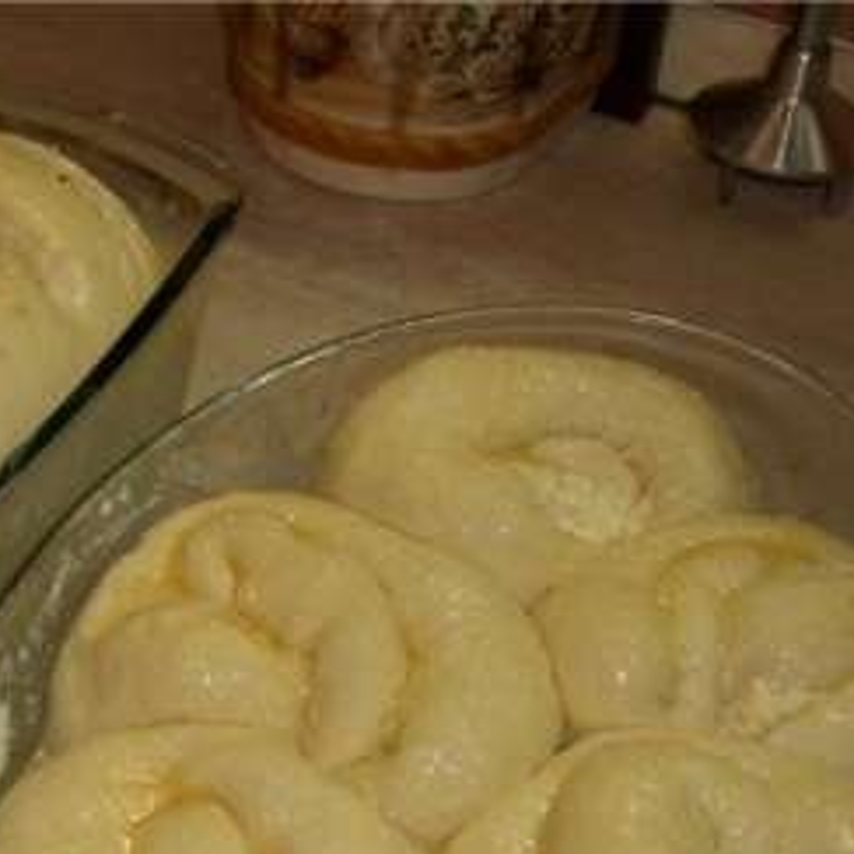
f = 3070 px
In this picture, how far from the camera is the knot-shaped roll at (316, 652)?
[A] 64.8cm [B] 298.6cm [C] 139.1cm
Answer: A
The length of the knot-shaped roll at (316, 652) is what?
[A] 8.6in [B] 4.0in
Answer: B
